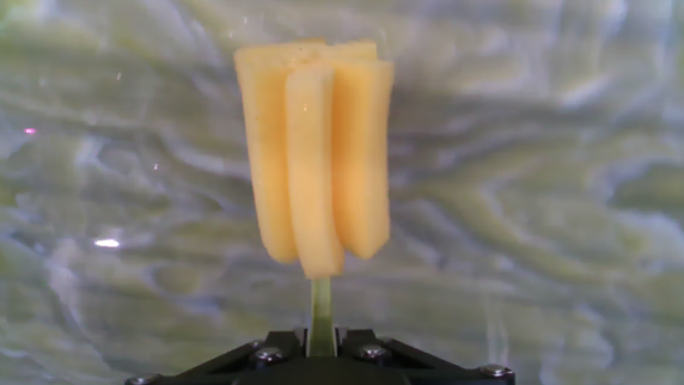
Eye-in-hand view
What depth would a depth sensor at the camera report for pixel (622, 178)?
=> About 24.2 centimetres.
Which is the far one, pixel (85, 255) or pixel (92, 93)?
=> Pixel (85, 255).
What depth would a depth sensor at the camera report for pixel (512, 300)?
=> About 30.3 centimetres.
